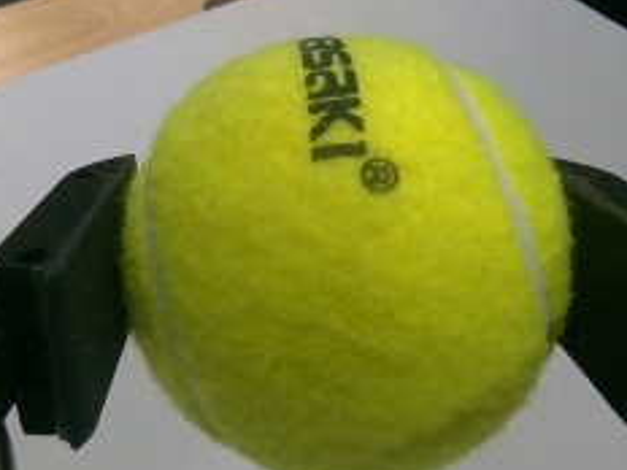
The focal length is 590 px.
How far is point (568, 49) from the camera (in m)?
0.461
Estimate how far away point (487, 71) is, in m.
0.421
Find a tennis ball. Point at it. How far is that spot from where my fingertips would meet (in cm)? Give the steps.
Where the fingertips would meet: at (323, 223), depth ≈ 10.8 cm
Tennis ball: at (347, 241), depth ≈ 7.3 cm
Ahead = object depth - fingertip depth = 7.3 - 10.8 = -3.5 cm
Right of the fingertips ≈ 0.1 cm
Down from the fingertips ≈ 0.4 cm
Distance = √(ahead² + right² + down²) = √((-3.5)² + 0.1² + 0.4²) = 3.5 cm
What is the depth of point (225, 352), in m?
0.079
